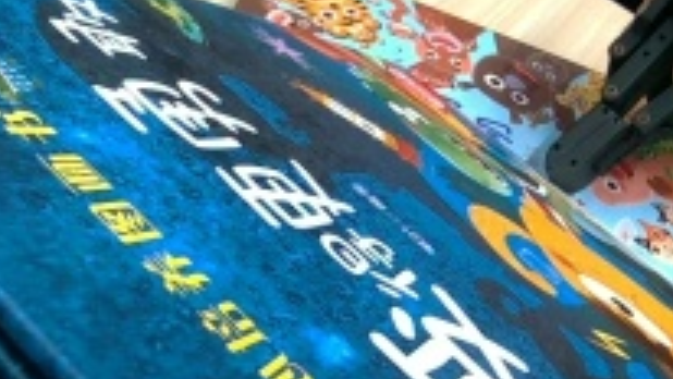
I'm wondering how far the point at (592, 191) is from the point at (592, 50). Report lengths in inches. 8
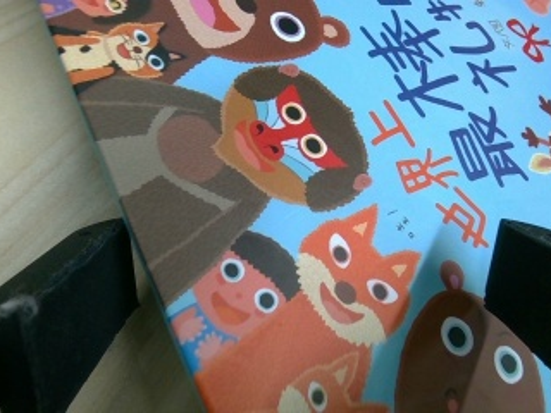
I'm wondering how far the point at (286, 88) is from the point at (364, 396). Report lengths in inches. 3
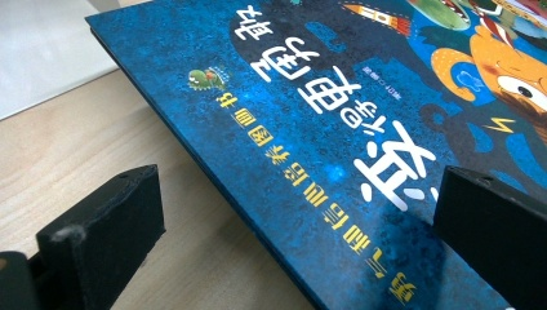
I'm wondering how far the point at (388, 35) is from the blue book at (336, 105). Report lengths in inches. 3
